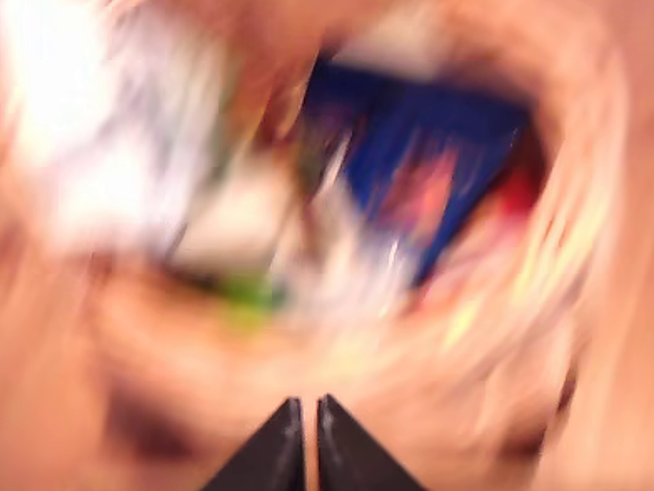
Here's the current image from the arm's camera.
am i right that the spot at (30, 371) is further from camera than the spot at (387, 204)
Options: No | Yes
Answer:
Yes
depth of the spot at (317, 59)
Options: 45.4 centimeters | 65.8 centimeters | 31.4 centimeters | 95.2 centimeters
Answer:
31.4 centimeters
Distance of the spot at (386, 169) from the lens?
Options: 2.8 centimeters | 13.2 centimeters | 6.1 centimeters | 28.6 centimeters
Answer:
28.6 centimeters
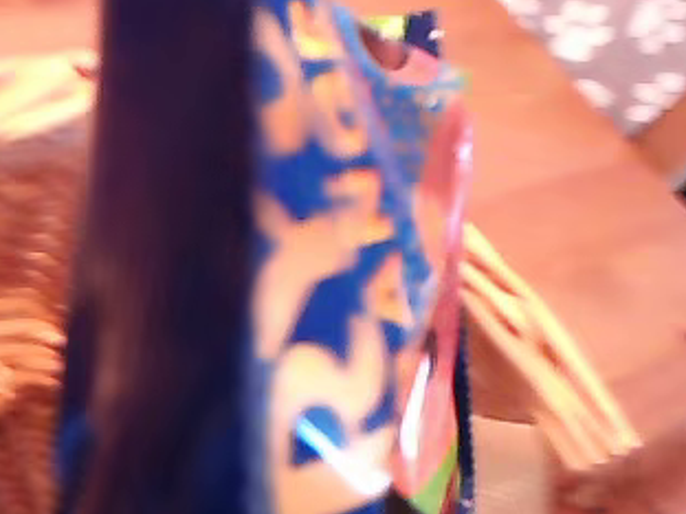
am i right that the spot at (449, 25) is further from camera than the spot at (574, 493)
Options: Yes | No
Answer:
Yes
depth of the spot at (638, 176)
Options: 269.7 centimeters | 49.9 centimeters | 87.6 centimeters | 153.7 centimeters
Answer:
49.9 centimeters
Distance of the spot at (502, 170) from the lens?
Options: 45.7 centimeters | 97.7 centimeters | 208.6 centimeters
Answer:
45.7 centimeters
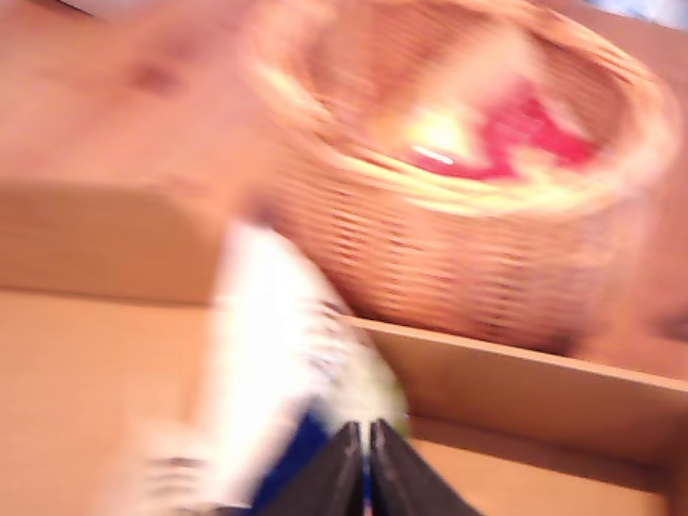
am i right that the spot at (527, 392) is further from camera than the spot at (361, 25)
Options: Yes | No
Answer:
No
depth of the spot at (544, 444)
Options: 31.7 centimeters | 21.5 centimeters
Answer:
31.7 centimeters
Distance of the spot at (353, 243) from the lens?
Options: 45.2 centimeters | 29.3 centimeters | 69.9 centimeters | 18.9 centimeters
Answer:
29.3 centimeters
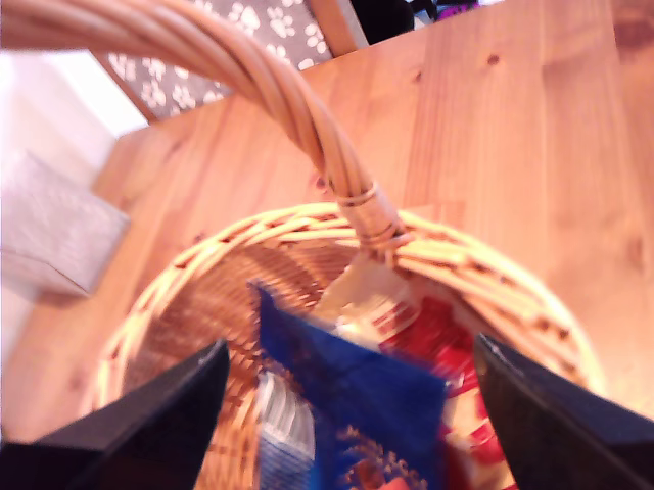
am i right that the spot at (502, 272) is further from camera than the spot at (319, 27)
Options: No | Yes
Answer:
No
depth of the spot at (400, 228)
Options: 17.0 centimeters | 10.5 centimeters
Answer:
17.0 centimeters
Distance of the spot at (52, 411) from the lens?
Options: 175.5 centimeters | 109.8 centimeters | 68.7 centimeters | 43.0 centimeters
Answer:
43.0 centimeters
